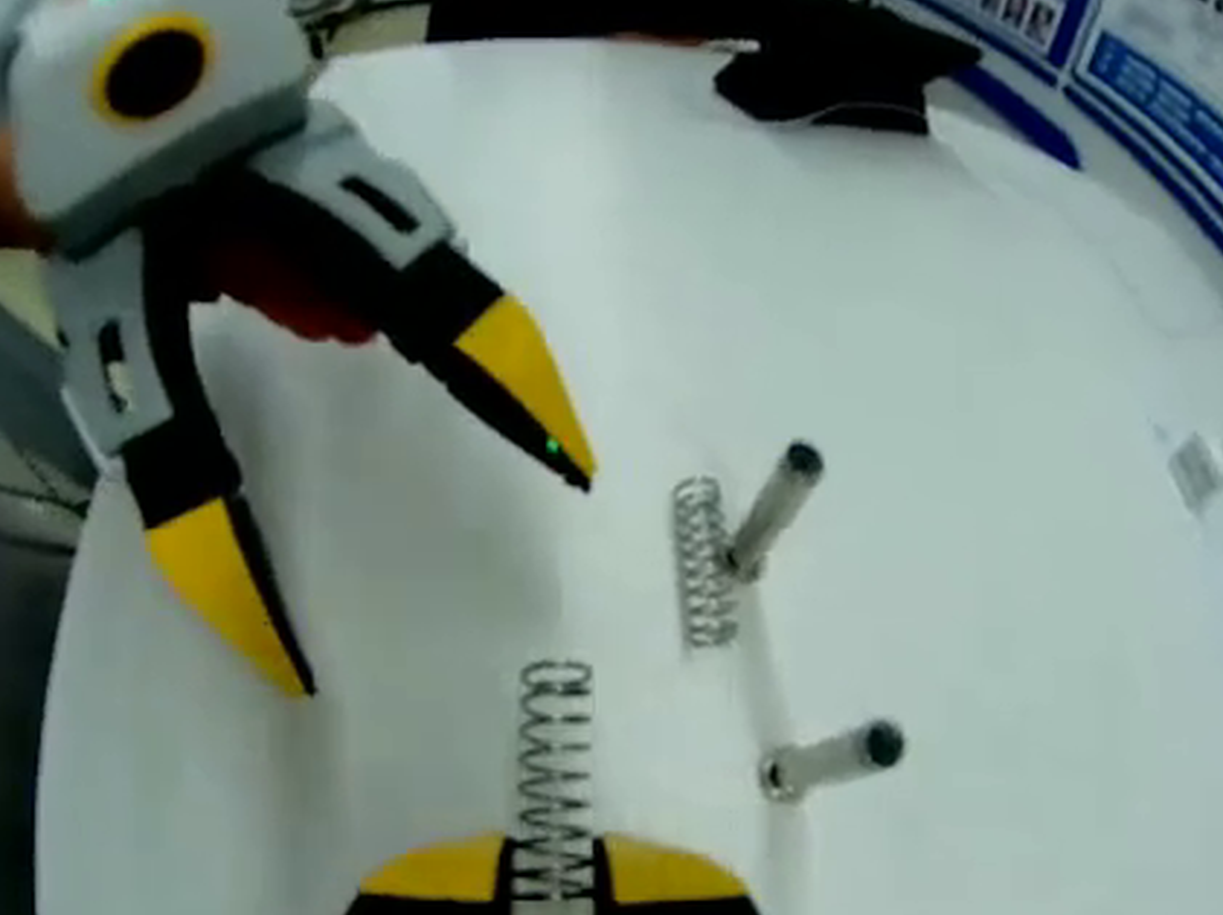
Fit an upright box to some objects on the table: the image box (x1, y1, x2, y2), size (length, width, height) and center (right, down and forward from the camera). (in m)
metal cylinder: [758, 720, 906, 802], [0.014, 0.012, 0.058], [0.054, 0.074, 0.133] m
metal cylinder: [723, 442, 825, 584], [0.012, 0.012, 0.058], [0.045, 0.018, 0.172] m

